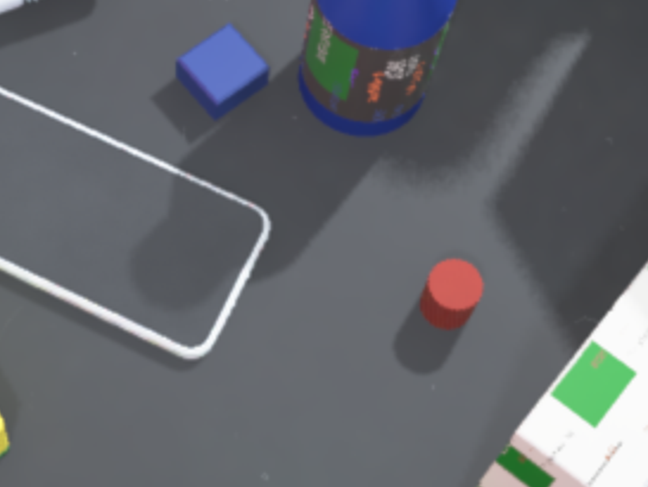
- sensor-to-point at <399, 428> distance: 73 centimeters
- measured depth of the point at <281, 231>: 75 centimeters
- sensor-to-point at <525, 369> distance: 74 centimeters
